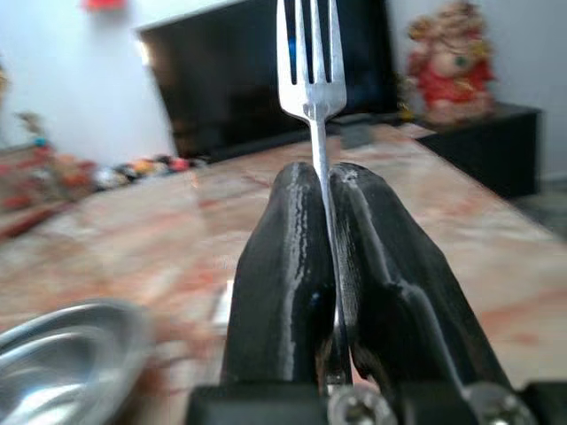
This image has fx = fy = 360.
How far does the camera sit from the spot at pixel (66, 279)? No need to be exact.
The camera is separated from the spot at pixel (66, 279) by 20 in.

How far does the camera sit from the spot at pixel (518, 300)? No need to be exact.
The camera is separated from the spot at pixel (518, 300) by 10 in.

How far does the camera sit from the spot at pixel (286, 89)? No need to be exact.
The camera is separated from the spot at pixel (286, 89) by 5 in.

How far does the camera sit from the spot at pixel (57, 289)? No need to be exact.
The camera is separated from the spot at pixel (57, 289) by 19 in.

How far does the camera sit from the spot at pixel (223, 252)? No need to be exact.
The camera is separated from the spot at pixel (223, 252) by 18 in.

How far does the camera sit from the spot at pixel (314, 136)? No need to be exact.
The camera is separated from the spot at pixel (314, 136) by 4 in.

